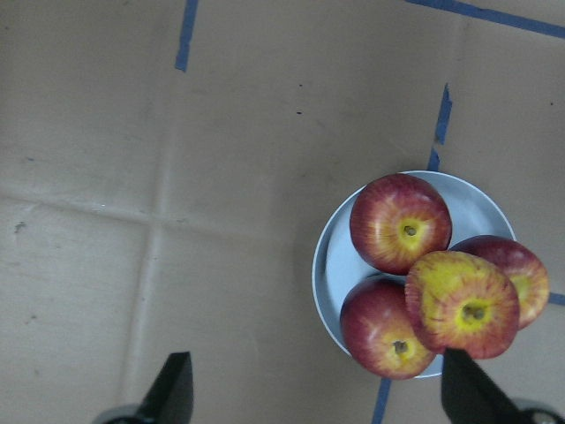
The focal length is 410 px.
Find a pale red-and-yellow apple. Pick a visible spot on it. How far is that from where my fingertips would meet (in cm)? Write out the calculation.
Where the fingertips would meet: at (314, 361), depth ≈ 16.0 cm
Pale red-and-yellow apple: at (401, 220), depth ≈ 29.5 cm
Ahead = object depth - fingertip depth = 29.5 - 16.0 = 13.5 cm
Right of the fingertips ≈ 7.2 cm
Down from the fingertips ≈ -5.3 cm
Total distance = √(ahead² + right² + down²) = √(13.5² + 7.2² + (-5.3)²) = 16.2 cm
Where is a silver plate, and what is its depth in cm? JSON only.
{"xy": [338, 267], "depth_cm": 35.4}
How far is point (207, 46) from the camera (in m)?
0.35
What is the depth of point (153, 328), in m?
0.37
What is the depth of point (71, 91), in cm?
35.0
